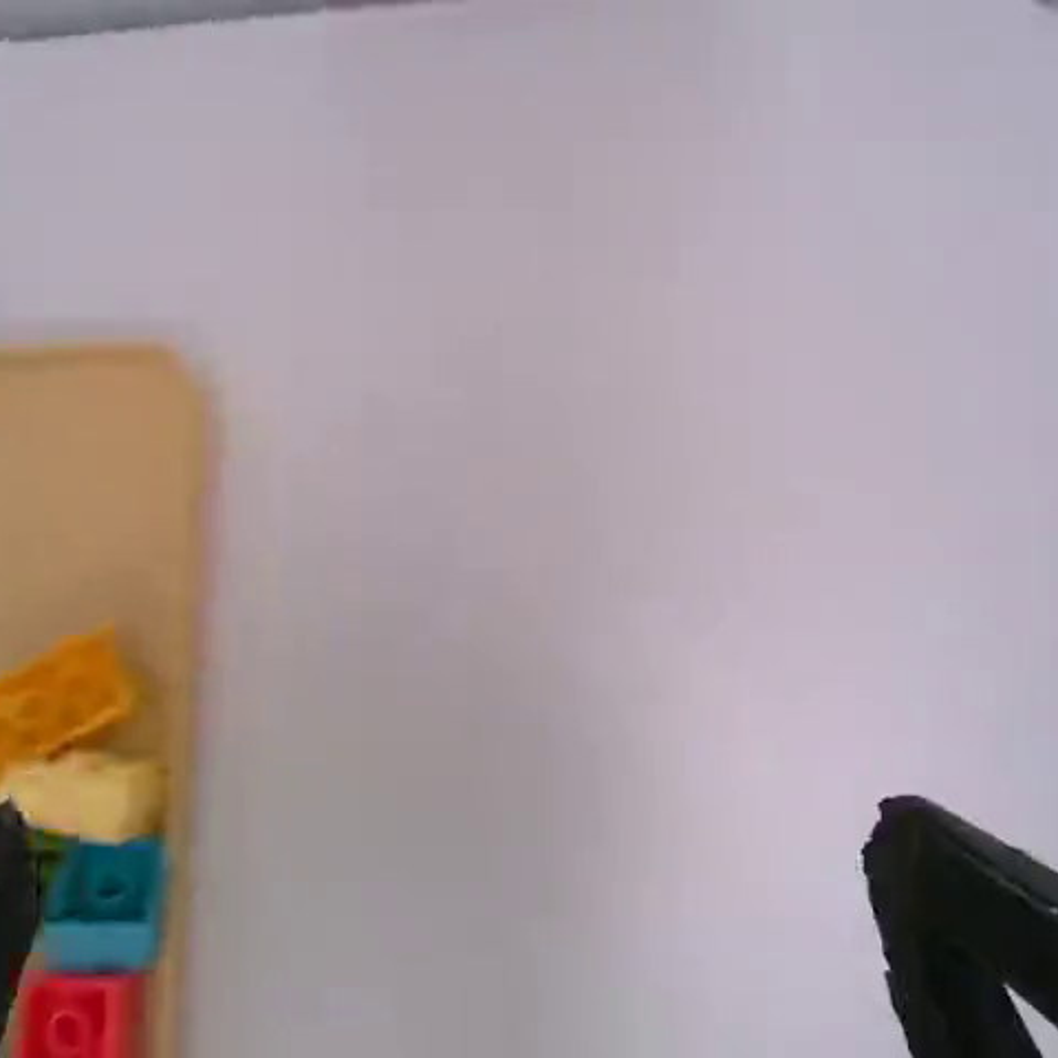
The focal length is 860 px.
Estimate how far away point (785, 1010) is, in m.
0.278
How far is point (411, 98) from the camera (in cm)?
36.0
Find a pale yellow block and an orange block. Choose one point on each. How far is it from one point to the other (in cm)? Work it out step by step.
Pale yellow block: pixel (84, 794), depth ≈ 27.9 cm
Orange block: pixel (38, 706), depth ≈ 29.6 cm
Offset in the image plane ≈ 3.5 cm
Depth offset = 29.6 - 27.9 = 1.7 cm
Distance = sqrt(offset in the image plane^2 + depth offset^2) = sqrt(3.5^2 + 1.7^2) = 3.9 cm
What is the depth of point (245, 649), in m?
0.319
